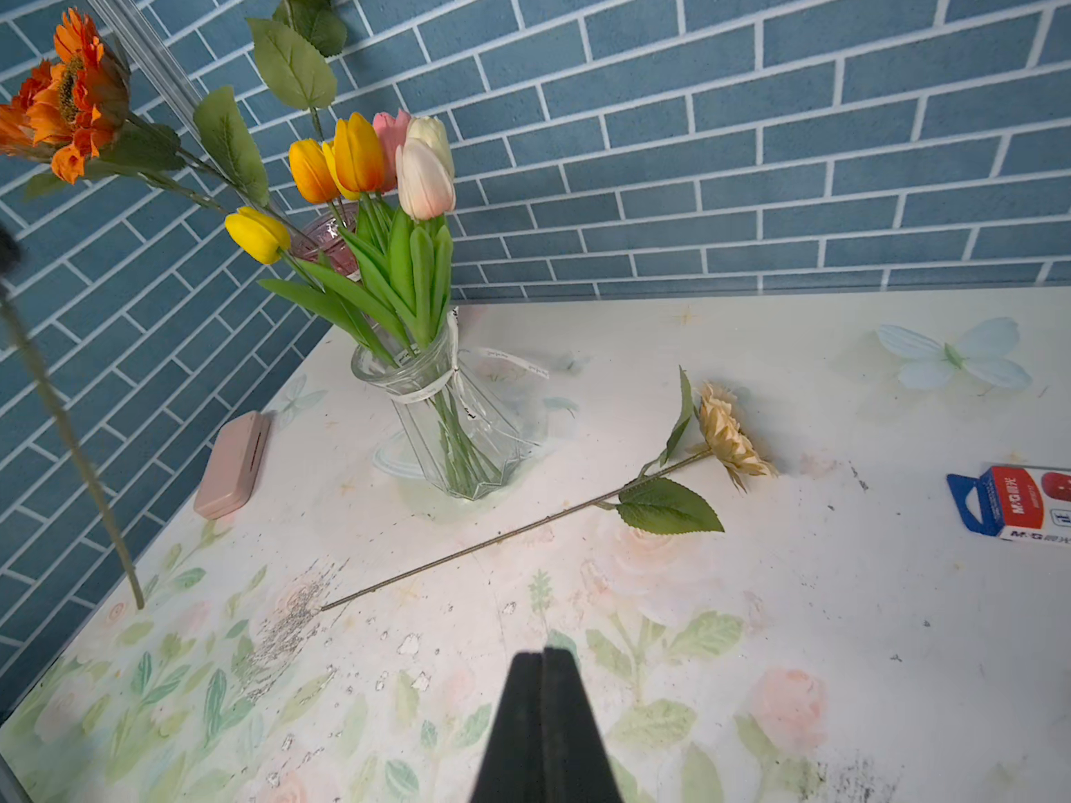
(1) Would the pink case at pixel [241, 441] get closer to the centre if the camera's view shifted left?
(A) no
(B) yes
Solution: B
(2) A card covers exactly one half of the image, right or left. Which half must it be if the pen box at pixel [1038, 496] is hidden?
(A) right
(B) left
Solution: A
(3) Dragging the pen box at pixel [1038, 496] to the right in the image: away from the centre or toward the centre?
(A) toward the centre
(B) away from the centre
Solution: B
